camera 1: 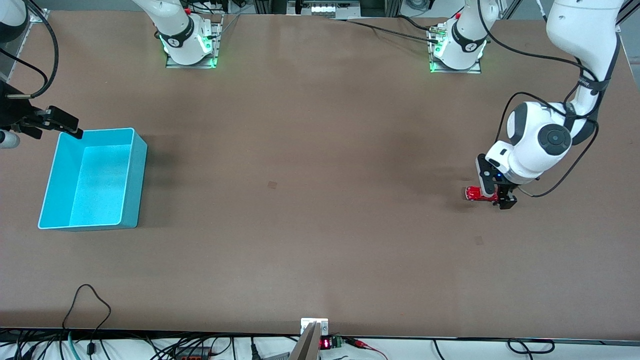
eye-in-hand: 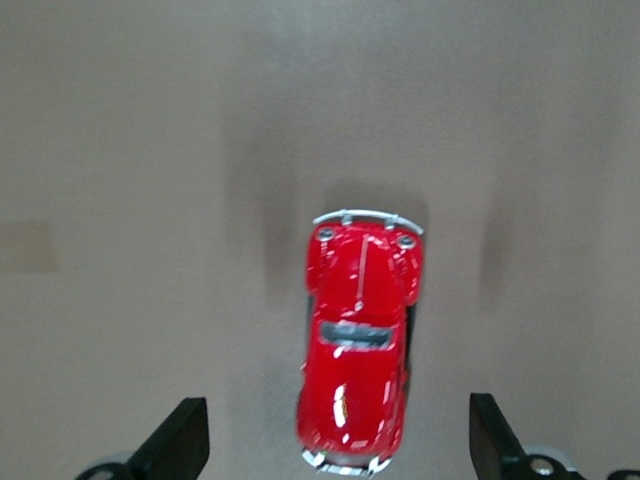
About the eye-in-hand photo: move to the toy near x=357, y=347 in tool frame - right by 1cm, up by 2cm, back by 0cm
